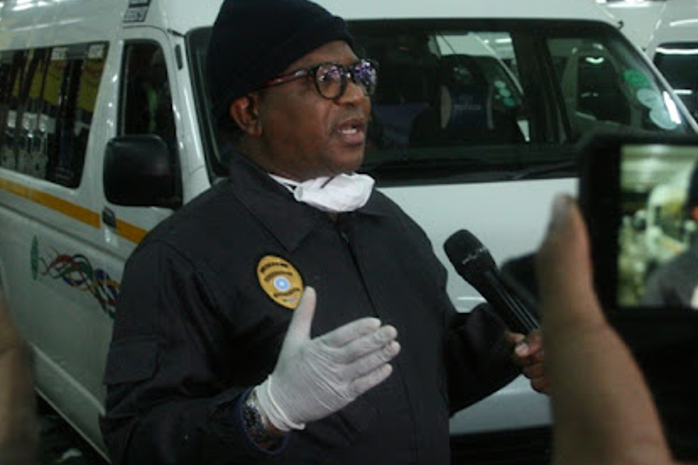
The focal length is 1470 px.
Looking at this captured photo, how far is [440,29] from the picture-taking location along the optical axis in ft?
18.1

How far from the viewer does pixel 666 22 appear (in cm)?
1370

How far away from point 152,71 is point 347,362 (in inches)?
126

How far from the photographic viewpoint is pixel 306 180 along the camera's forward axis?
10.7 ft

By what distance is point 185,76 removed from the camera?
5.22 metres

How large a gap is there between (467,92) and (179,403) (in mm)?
2903

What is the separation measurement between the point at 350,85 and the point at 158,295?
84 cm

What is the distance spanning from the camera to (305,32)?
11.0ft

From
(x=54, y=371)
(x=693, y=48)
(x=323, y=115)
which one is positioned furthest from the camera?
(x=693, y=48)

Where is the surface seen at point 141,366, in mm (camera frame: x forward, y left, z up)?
(2855, 400, -257)

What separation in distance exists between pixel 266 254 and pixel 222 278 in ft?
0.36

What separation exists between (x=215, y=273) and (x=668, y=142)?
176cm

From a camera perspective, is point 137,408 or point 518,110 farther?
point 518,110

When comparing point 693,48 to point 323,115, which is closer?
point 323,115

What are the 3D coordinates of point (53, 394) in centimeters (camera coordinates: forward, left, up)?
(695, 138, -76)

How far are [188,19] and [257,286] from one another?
260cm

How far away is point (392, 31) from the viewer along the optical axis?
5439 millimetres

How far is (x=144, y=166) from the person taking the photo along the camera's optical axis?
15.9ft

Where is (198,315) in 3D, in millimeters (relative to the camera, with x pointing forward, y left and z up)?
(2898, 295, -162)

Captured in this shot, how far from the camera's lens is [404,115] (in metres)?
5.35

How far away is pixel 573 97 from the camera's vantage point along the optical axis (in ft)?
18.9

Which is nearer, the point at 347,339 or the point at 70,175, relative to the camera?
the point at 347,339

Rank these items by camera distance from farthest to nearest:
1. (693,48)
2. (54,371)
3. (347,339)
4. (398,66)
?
1. (693,48)
2. (54,371)
3. (398,66)
4. (347,339)
